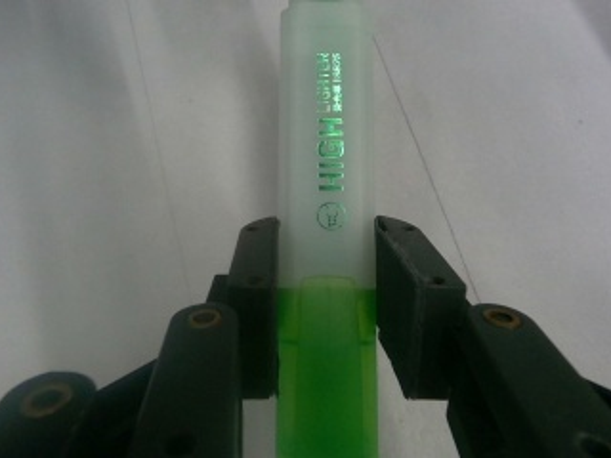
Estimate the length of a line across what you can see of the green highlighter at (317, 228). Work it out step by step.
Real span ≈ 1.8 cm
Edges: (281, 228), (371, 228)
Apparent span = 371 − 281 = 90 px
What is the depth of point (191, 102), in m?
0.158
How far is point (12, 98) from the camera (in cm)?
16.0
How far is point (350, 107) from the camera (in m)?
0.087
